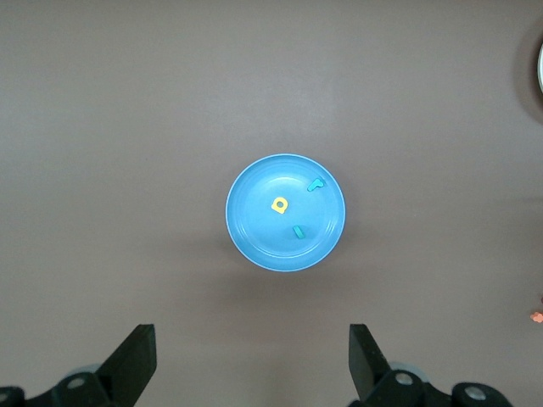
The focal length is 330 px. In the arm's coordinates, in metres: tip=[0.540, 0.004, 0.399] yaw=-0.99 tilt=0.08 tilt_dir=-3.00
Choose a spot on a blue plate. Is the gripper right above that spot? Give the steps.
Blue plate: pixel (285, 203)
Where the gripper would land: (276, 206)
Error right in the picture ≈ 0.016 m
Error up in the picture ≈ 0.005 m
Picture right, in the arm's axes = (cos(yaw), sin(yaw)) = (cos(-0.99), sin(-0.99)) = (0.549, -0.836)
Picture up, in the arm's axes = (-sin(yaw), cos(yaw)) = (0.836, 0.549)
Move = error right * picture right + error up * picture up = 0.016 * (0.549, -0.836) + 0.005 * (0.836, 0.549) = (0.013, -0.011) m
Goal = tip + move = (0.540, 0.004) + (0.013, -0.011) = (0.553, -0.007) m
Length of the move = sqrt(0.013^2 + (-0.011)^2) = 0.017 m
Lined up (within 0.02 m)? 0.017 < 0.02, so yes
